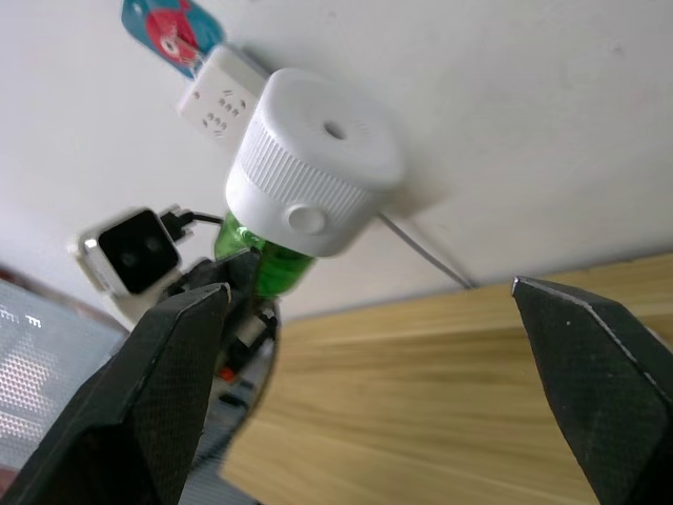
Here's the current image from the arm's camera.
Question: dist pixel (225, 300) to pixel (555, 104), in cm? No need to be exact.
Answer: 27 cm

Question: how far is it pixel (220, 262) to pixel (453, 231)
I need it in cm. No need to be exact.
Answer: 28 cm

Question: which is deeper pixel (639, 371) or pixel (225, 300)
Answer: pixel (225, 300)

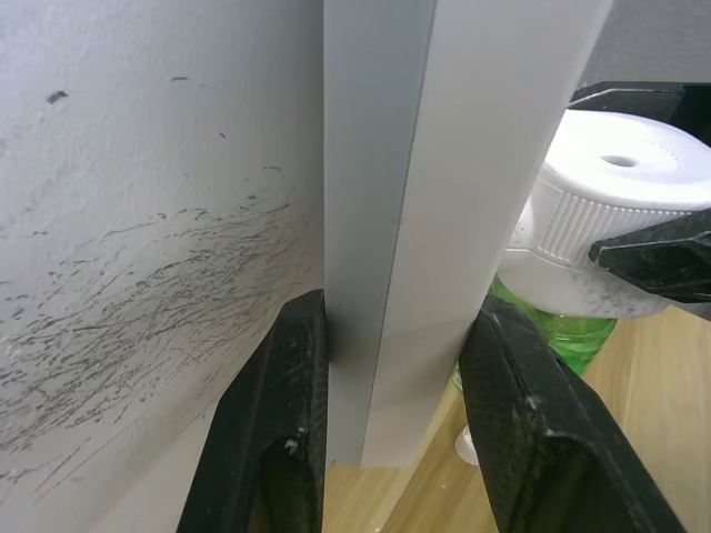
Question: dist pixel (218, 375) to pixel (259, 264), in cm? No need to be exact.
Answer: 4 cm

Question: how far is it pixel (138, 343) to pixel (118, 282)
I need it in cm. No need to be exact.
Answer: 2 cm

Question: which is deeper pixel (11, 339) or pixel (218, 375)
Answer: pixel (218, 375)

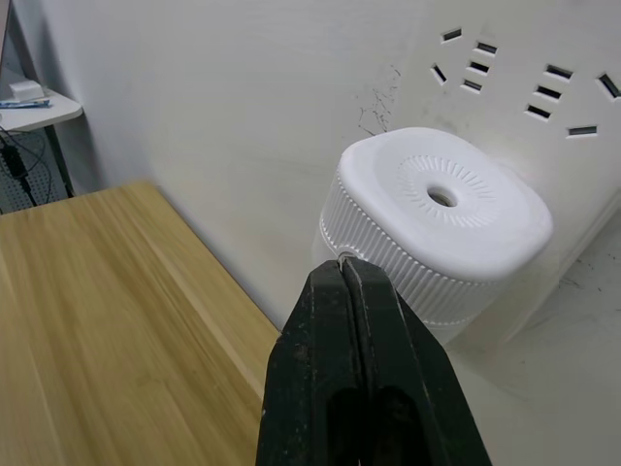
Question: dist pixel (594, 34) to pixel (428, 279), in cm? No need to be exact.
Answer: 8 cm

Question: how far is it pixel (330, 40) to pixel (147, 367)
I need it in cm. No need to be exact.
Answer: 31 cm

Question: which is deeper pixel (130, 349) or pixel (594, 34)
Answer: pixel (130, 349)

